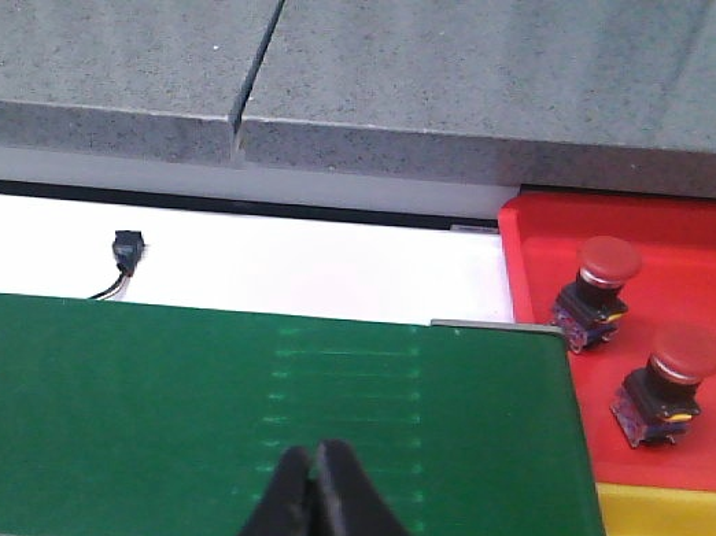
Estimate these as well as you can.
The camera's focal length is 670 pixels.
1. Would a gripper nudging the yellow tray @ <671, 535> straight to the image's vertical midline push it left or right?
Left.
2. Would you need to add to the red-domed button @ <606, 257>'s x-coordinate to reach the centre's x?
No.
